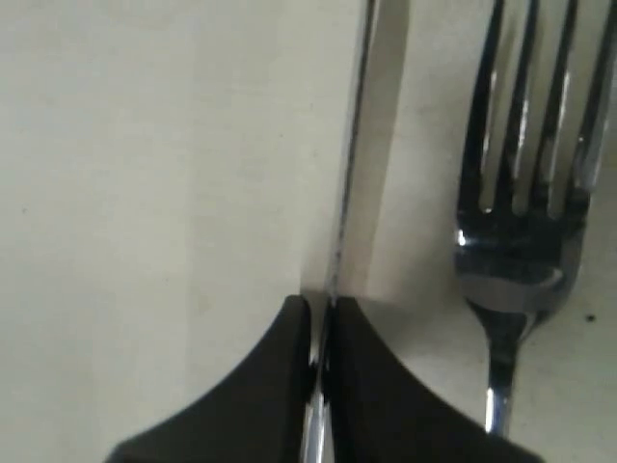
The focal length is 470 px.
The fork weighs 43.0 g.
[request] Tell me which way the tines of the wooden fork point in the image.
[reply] Up, but the fork is metal
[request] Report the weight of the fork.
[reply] The fork weighs 43.0 g.
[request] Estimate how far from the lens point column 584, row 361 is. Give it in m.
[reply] 0.104 meters
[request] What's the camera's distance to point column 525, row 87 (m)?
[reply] 0.095 meters
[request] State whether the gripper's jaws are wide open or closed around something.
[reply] Closed around something
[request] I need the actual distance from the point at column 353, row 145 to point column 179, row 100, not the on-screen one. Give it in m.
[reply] 0.051 meters
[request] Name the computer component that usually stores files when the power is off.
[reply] The storage drive (SSD or hard disk)
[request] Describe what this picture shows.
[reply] A black two-fingered gripper holds a thin, shiny metal object over a pale surface, with a metal fork lying to the right.
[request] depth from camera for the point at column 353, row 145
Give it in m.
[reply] 0.112 meters
